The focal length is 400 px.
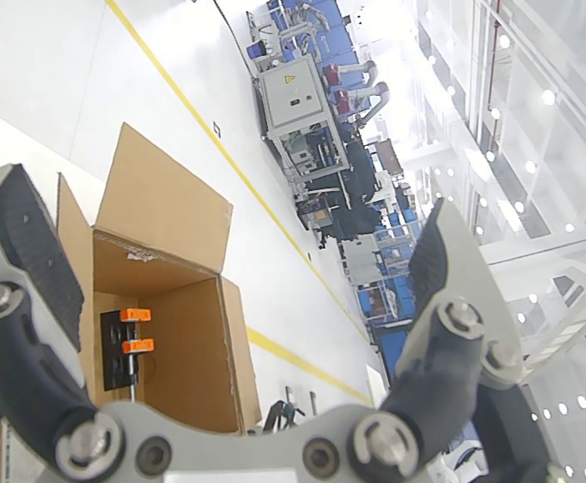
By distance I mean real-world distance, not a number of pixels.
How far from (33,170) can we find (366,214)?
556.3 centimetres

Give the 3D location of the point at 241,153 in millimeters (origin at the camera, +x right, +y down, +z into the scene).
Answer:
(-489, -837, 3748)

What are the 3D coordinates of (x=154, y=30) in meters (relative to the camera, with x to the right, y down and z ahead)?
(-0.958, -1.458, 2.503)

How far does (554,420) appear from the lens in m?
8.554

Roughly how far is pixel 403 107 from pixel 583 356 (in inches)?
209.63

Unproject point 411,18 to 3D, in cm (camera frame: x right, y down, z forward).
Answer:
(207.6, -382.8, 661.3)

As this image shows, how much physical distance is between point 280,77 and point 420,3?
3.404 metres

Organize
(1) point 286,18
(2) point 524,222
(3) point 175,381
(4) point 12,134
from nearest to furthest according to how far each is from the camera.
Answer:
(4) point 12,134 → (3) point 175,381 → (1) point 286,18 → (2) point 524,222

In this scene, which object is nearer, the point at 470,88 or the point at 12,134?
the point at 12,134

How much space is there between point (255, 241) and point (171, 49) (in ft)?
5.562

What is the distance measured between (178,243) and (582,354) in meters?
8.984

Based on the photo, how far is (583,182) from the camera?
5754 mm

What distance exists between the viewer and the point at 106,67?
6.010ft

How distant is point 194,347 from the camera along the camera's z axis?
62.7 centimetres

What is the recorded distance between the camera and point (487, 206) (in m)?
7.500

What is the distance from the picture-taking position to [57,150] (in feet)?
4.567

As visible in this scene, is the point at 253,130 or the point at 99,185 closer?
the point at 99,185

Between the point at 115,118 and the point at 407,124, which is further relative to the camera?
the point at 407,124

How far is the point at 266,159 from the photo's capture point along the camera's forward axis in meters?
4.699

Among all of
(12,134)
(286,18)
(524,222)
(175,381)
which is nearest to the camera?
(12,134)

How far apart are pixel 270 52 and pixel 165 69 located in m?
3.527

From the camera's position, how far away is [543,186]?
6685mm

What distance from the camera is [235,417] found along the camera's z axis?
589mm
